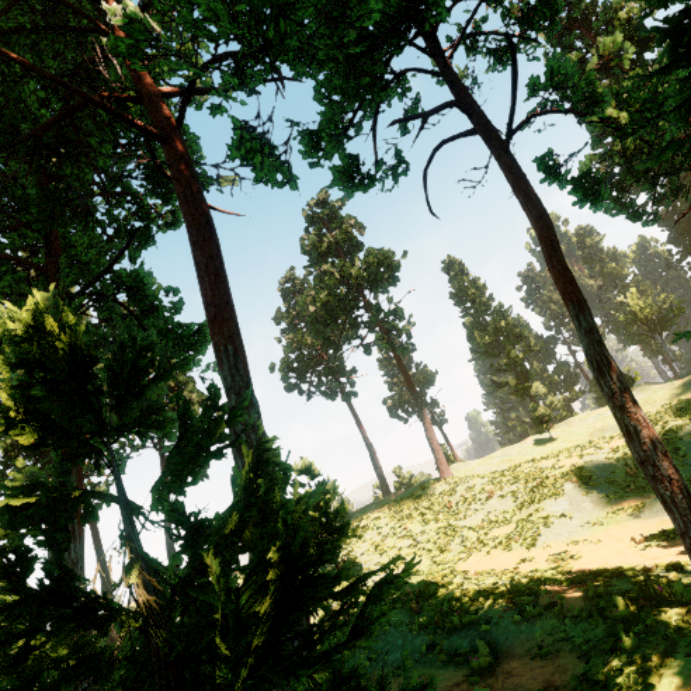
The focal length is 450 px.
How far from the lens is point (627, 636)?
319 inches

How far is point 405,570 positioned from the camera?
211 centimetres

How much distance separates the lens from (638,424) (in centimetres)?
874

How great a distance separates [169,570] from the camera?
257 cm

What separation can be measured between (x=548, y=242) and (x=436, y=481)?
29537 millimetres

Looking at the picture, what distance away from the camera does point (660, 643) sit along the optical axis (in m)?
7.58

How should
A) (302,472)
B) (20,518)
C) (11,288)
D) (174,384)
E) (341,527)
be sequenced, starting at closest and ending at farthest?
1. (341,527)
2. (20,518)
3. (11,288)
4. (302,472)
5. (174,384)

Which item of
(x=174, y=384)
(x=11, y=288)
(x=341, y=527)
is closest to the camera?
(x=341, y=527)

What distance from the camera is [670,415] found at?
2824 cm

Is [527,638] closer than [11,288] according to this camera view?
Yes

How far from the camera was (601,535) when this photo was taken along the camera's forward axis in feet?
55.9

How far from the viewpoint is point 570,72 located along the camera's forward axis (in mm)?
9420

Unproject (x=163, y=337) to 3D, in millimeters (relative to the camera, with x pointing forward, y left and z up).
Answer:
(15878, 6239, 256)

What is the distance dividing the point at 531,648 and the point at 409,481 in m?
42.6

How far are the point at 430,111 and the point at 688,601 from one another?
441 inches

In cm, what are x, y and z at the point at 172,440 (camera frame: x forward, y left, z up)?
(1767, 665, -367)

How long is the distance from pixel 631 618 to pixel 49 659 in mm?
10363

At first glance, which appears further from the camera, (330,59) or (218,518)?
(330,59)

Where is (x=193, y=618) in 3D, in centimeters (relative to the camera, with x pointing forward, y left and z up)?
(328, 109, -197)

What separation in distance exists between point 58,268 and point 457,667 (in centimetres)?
1603

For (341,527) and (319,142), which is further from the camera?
(319,142)

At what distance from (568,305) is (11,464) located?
3601 centimetres

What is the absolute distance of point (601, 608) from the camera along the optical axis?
9536mm
